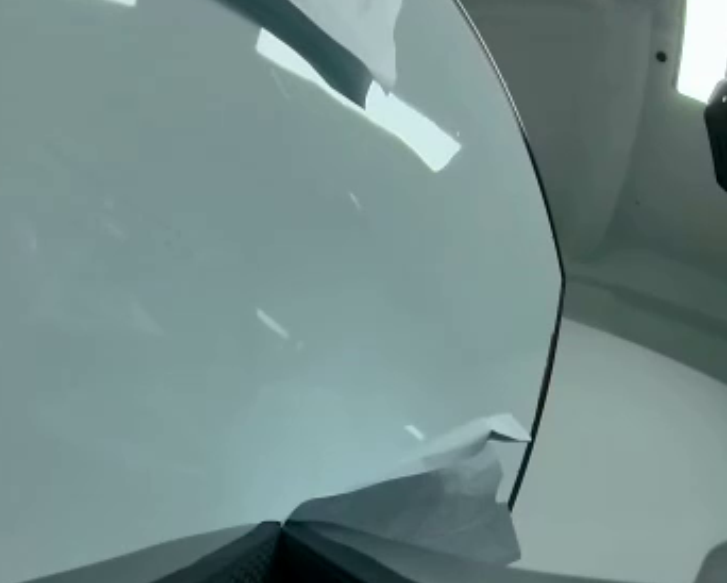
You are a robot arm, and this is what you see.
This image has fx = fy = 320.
Quick one: depth of point 192,477? Tell me briefly.
The depth is 3 inches.
Which is closest to the camera between point 298,177 and point 530,522? Tell me briefly.
That would be point 298,177.
Could you check which is nearer to the camera, point 319,443 or point 179,250? Tell me briefly.
The closer one is point 179,250.
Measure the straight-line distance from point 298,177 to point 324,454. Tell me briefly.
Looks like 5 inches.
